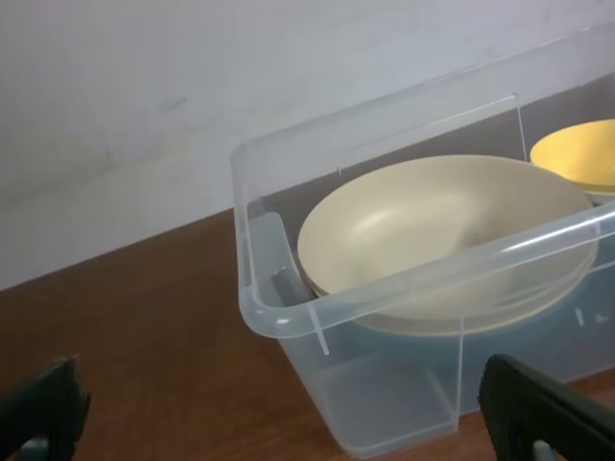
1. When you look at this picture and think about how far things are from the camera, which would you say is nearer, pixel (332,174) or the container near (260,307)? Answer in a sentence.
In the comparison between pixel (332,174) and the container near (260,307), the closer to the camera is the container near (260,307).
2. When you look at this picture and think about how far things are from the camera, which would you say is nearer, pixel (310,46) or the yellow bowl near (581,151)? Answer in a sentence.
In the comparison between pixel (310,46) and the yellow bowl near (581,151), the closer to the camera is the yellow bowl near (581,151).
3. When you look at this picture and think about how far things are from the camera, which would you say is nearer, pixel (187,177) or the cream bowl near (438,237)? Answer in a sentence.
In the comparison between pixel (187,177) and the cream bowl near (438,237), the closer to the camera is the cream bowl near (438,237).
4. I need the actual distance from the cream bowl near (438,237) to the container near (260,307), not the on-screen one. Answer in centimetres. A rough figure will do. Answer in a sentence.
The straight-line distance between the cream bowl near (438,237) and the container near (260,307) is 23 centimetres.
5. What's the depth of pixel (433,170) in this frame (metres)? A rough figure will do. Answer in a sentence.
Pixel (433,170) appears at a camera distance of 0.39 metres.
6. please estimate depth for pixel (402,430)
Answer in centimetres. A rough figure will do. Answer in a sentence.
Pixel (402,430) appears at a camera distance of 24 centimetres.
